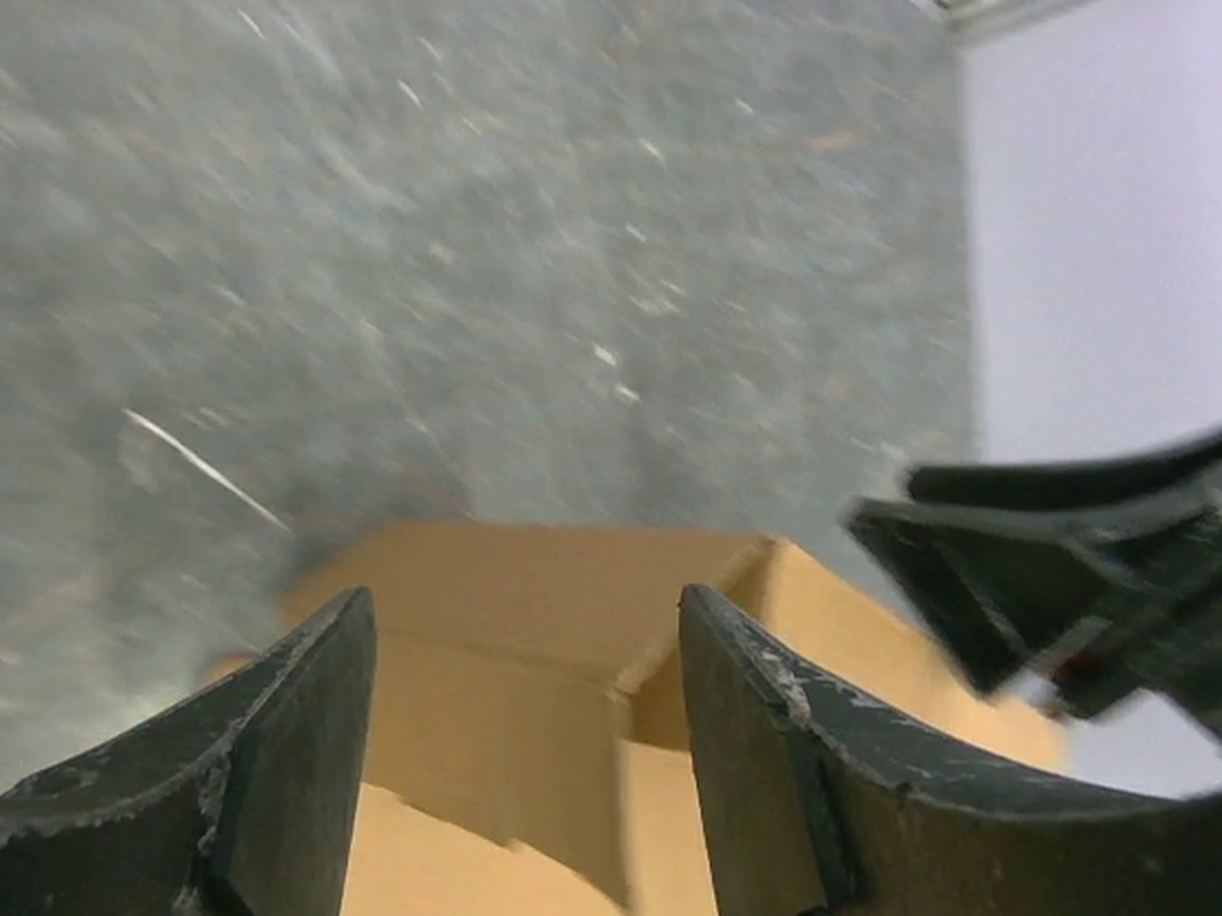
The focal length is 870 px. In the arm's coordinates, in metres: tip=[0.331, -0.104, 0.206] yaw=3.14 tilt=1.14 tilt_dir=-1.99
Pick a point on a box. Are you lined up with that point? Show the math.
Box: at (528, 892)
Where the gripper would land, going straight down: (147, 594)
Offset right in the image ≈ 0.179 m
Offset up in the image ≈ -0.144 m
Image right, in the arm's axes = (cos(yaw), sin(yaw)) = (cos(3.14), sin(3.14)) = (-1.000, 0.002)
Image up, in the arm's axes = (-sin(yaw), cos(yaw)) = (-0.002, -1.000)
Move = offset right · image right + offset up · image up = 0.179 · (-1.000, 0.002) + (-0.144) · (-0.002, -1.000) = (-0.179, 0.144) m
Target = tip + move = (0.331, -0.104) + (-0.179, 0.144) = (0.152, 0.040) m
Length of the move = √((-0.179)² + 0.144²) = 0.230 m
Lined up (within 0.02 m)? 0.230 ≥ 0.02, so no
